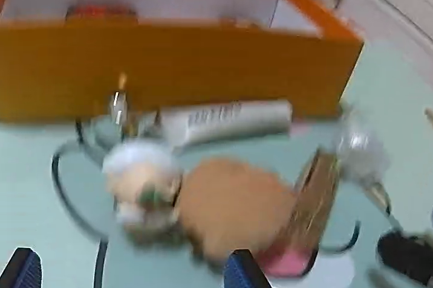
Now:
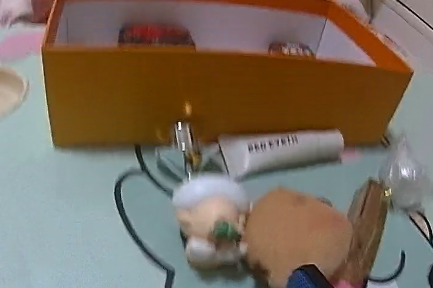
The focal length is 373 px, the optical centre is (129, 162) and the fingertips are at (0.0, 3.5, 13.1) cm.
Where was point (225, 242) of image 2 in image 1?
[156, 208]
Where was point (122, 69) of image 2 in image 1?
[61, 45]
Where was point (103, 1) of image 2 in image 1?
out of view
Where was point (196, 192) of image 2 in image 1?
[127, 158]
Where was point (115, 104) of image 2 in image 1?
[52, 80]
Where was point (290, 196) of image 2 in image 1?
[228, 164]
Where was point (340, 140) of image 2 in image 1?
[287, 111]
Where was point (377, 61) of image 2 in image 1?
[324, 33]
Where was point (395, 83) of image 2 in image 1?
[345, 53]
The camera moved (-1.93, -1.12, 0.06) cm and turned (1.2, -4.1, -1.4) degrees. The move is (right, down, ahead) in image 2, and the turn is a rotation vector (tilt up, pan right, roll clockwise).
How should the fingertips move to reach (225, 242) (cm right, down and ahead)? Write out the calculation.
In image 1: (156, 208)
Lens distortion: too large to triangulate
Depth by eye ≈ 14.8 cm
Right of the camera ≈ 4.0 cm
Down from the camera ≈ 3.3 cm
From the fingertips = (right, down, depth) - fingertips = (4.0, 3.3, 14.8) - (0.0, 3.5, 13.1) = (4.0, -0.2, 1.7) cm
Would closing now pinch that exact spot? no
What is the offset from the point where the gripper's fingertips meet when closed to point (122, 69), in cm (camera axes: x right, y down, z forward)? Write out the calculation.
In image 1: (61, 45)
Lens distortion: too large to triangulate
Depth by eye ≈ 18.5 cm
Right of the camera = (x - centre x) · depth / focal length = (122 - 129) · 18.5 / 373 = -0.3 cm
Down from the camera = (y - centre y) · depth / focal length = (69 - 162) · 18.5 / 373 = -4.6 cm
From the fingertips = (right, down, depth) - fingertips = (-0.3, -4.6, 18.5) - (0.0, 3.5, 13.1) = (-0.3, -8.1, 5.4) cm
Would closing now pinch that exact spot? no
